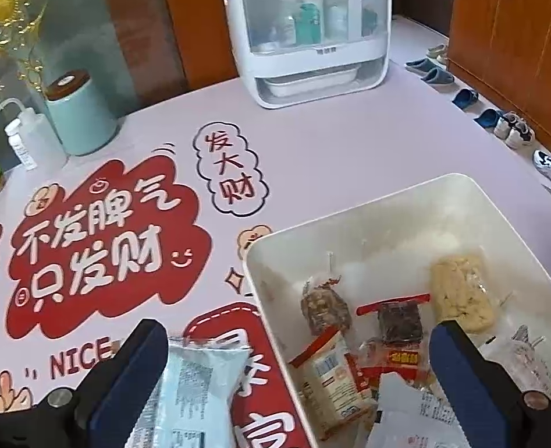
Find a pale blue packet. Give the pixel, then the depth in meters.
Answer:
[187, 422], 0.264 meters

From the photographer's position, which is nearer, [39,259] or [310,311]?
[310,311]

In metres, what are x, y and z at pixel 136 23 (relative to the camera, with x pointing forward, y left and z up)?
(0.571, 0.271, 0.382)

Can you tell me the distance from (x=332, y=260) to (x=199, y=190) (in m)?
0.22

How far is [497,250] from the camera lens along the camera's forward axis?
1.025 ft

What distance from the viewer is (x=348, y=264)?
14.83 inches

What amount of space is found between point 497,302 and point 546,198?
21.0cm

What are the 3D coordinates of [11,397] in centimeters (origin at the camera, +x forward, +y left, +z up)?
(31.3, 32.9, -21.1)

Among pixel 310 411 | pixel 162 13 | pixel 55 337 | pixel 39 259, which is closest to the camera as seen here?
pixel 310 411

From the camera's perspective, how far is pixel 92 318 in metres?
0.38

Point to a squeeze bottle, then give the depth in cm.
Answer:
[24,136], 50.7 cm

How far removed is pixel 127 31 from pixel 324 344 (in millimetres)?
645

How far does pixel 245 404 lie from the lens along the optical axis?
0.30 metres

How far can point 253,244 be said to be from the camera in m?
0.31

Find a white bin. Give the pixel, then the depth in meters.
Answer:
[413,197], 0.339 meters

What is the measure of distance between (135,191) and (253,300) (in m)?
0.26

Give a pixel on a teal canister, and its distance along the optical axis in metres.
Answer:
(82, 119), 0.536 metres

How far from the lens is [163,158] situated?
1.788 ft

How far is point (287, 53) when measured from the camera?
49.9cm

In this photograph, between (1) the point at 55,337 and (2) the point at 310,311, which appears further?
(1) the point at 55,337

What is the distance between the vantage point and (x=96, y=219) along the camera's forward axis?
478 mm

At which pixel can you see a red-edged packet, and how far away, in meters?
[332,378], 0.274 meters
